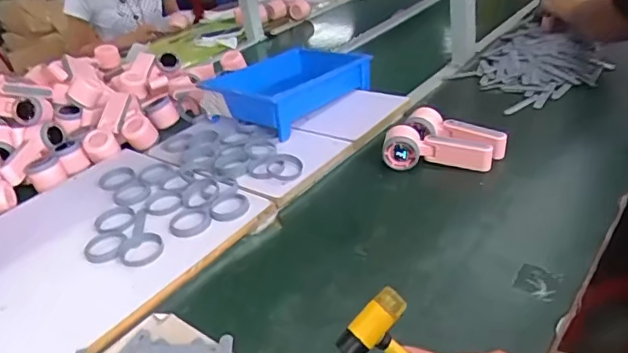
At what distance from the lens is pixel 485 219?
718mm

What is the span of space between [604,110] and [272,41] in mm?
1163

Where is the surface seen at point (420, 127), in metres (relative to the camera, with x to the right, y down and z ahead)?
(0.172, -0.079, 0.843)

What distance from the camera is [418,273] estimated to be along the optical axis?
63.2 cm

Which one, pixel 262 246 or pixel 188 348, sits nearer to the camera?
pixel 188 348

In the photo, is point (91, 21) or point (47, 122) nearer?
point (47, 122)

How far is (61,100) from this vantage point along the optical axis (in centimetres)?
108.7

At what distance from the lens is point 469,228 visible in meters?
0.693

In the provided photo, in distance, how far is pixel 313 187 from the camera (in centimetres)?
81.6

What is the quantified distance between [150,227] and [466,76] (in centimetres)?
70.3

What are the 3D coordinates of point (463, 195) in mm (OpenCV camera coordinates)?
(216, 27, 758)

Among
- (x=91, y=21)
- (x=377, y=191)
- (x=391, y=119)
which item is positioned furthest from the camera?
(x=91, y=21)

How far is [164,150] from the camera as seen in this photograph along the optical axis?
98.2 centimetres

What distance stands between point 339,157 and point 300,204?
0.520ft

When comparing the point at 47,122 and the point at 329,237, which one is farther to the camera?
the point at 47,122

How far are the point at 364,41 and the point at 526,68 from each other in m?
0.514

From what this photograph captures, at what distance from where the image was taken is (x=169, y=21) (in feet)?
6.679

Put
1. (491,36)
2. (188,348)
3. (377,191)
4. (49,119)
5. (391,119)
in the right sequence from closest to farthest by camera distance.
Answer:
(188,348) < (377,191) < (391,119) < (49,119) < (491,36)

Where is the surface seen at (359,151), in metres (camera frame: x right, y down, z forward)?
(0.080, -0.044, 0.915)

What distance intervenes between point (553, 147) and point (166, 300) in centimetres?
60.2

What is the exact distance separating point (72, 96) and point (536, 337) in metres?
0.971

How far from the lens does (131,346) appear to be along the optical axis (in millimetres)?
587

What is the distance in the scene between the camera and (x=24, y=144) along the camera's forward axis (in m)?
1.010
